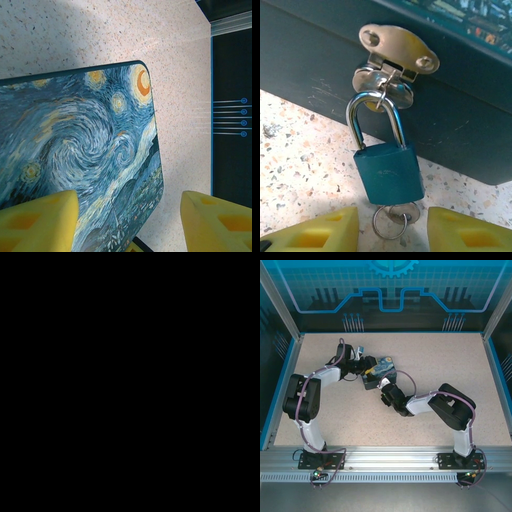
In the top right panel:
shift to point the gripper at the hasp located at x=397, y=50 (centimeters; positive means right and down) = [+0, -7]
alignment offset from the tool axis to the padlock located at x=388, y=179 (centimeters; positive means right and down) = [+0, -2]
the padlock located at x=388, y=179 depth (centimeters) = 9
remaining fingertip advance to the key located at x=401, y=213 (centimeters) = 1
